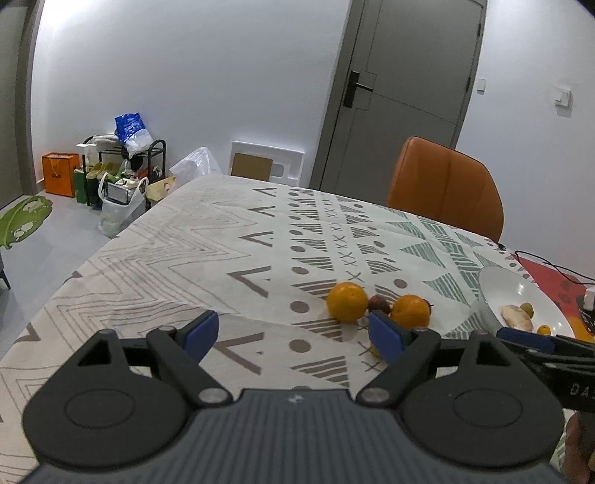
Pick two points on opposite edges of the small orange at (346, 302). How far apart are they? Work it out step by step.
Real size ≈ 3.9 cm
Edges: (337, 320), (356, 284)
Size in the image = √((356 - 337)² + (320 - 284)²) = 41 px
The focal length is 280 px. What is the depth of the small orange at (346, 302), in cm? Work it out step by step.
Distance from the camera = focal length × real size / size in the image = 280 × 3.9 / 41 = 26.6 cm
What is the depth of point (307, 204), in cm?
48.1
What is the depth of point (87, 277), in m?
0.224
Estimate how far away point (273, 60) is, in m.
1.374
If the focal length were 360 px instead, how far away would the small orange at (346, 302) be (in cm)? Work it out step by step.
Distance from the camera = focal length × real size / size in the image = 360 × 3.9 / 41 = 34.2 cm
